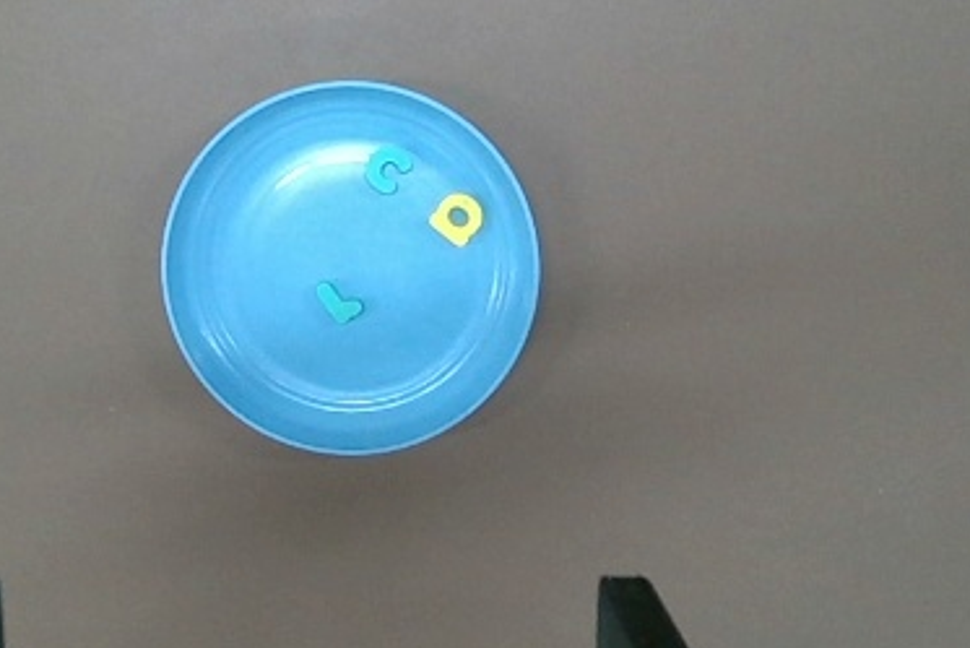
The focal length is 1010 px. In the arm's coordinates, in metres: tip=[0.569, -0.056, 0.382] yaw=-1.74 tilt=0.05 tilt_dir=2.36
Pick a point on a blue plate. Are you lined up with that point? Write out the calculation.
Blue plate: pixel (349, 243)
Going straight down, the gripper lands at: (367, 243)
Error right in the picture ~ -0.010 m
Error up in the picture ~ 0.000 m
Picture right, in the arm's axes = (cos(yaw), sin(yaw)) = (cos(-1.74), sin(-1.74)) = (-0.168, -0.986)
Picture up, in the arm's axes = (-sin(yaw), cos(yaw)) = (0.986, -0.168)
Move = error right * picture right + error up * picture up = -0.010 * (-0.168, -0.986) + 0.000 * (0.986, -0.168) = (0.002, 0.010) m
New position = tip + move = (0.569, -0.056) + (0.002, 0.010) = (0.571, -0.046) m
Distance to move = sqrt(0.002**2 + 0.010**2) = 0.010 m
Lined up (within 0.02 m)? 0.010 < 0.02, so yes
